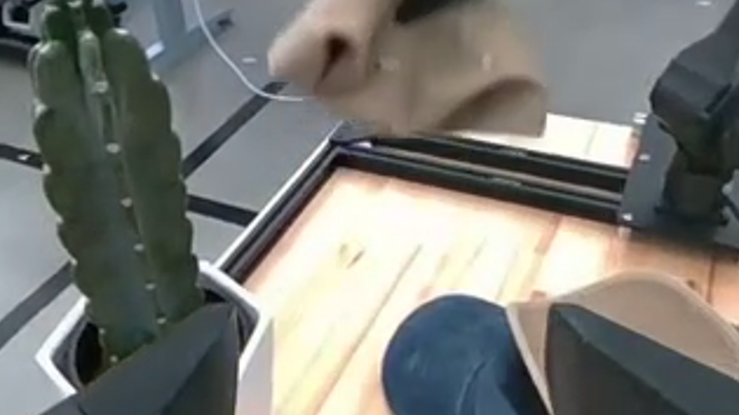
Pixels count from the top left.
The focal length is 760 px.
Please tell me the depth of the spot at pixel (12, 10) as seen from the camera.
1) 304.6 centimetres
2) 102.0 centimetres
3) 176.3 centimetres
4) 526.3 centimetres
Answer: 1
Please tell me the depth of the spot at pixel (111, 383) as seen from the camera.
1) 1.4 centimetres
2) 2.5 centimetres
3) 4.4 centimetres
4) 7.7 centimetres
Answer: 4
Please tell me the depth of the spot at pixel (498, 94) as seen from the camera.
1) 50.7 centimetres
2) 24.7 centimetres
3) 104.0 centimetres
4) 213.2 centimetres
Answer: 1
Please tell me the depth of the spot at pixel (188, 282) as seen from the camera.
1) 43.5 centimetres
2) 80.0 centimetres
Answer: 1
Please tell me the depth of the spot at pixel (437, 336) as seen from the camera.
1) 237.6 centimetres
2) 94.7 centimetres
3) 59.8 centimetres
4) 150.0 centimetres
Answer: 3
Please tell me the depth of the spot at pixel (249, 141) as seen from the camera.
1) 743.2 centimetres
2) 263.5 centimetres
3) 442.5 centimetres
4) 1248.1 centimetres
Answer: 2
